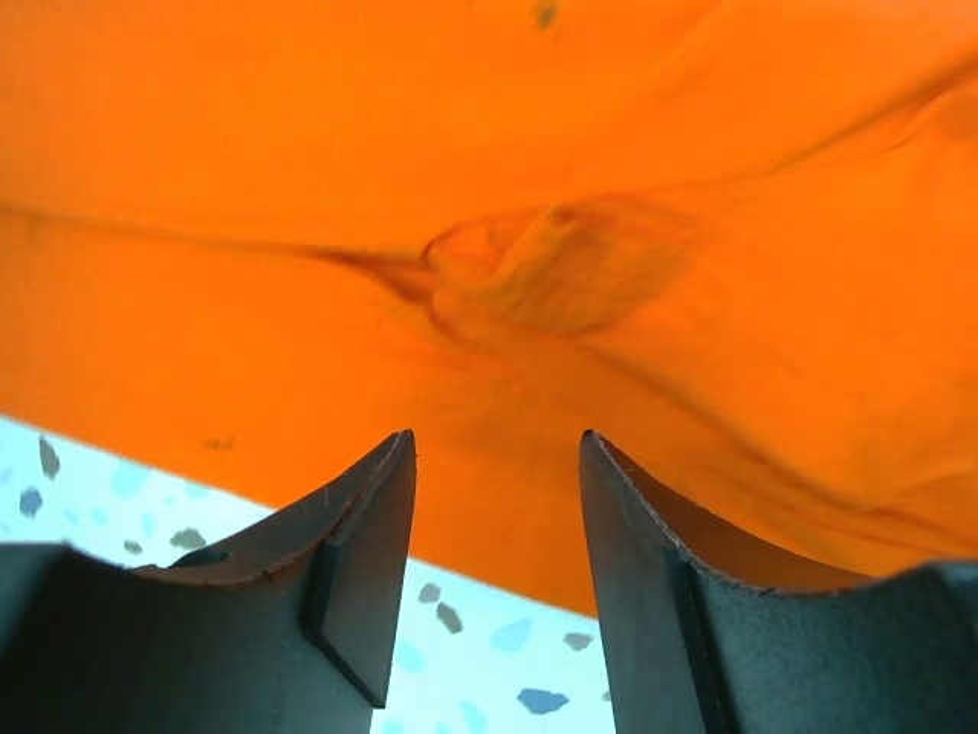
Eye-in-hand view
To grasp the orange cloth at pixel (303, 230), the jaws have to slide left.
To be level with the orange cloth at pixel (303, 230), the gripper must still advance 4.2 in.
